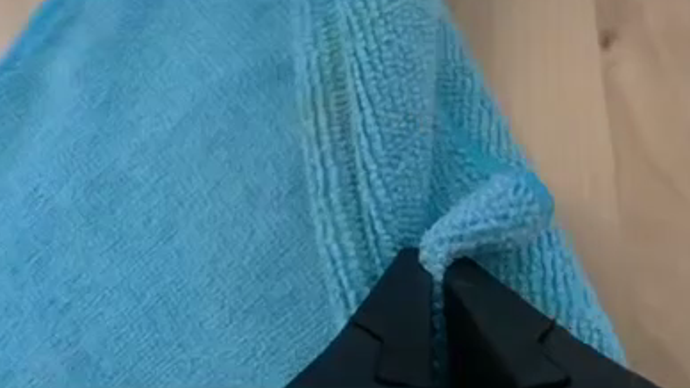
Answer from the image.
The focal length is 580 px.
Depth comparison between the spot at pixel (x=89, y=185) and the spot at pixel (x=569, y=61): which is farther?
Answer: spot at pixel (x=89, y=185)
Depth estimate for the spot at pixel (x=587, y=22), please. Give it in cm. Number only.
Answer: 12.9
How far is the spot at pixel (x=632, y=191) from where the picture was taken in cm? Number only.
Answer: 12.0
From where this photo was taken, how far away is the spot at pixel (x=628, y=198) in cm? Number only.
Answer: 12.0
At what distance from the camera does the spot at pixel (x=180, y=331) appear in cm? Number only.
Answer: 15.2
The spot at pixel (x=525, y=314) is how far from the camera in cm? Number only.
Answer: 7.7
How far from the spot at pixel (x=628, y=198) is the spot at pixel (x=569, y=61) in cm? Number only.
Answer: 3.4
